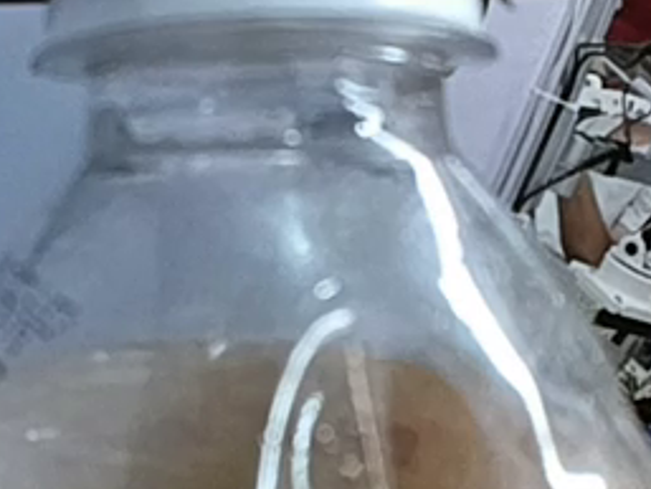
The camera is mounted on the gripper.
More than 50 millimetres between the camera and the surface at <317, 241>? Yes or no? Yes
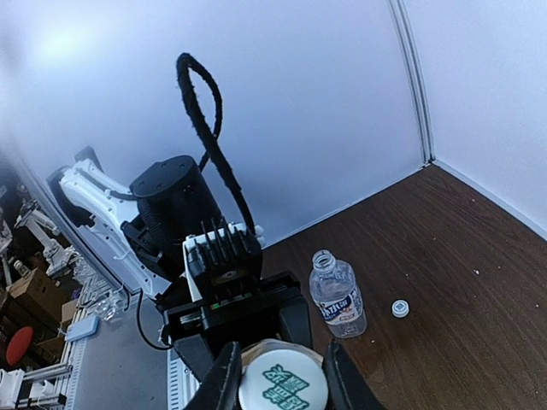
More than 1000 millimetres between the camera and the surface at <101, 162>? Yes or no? No
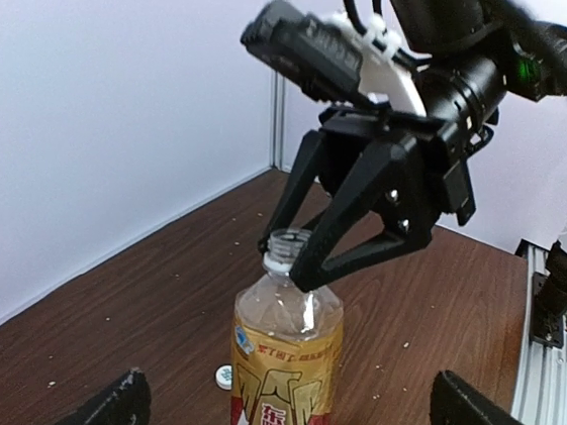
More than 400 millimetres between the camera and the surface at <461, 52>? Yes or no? No
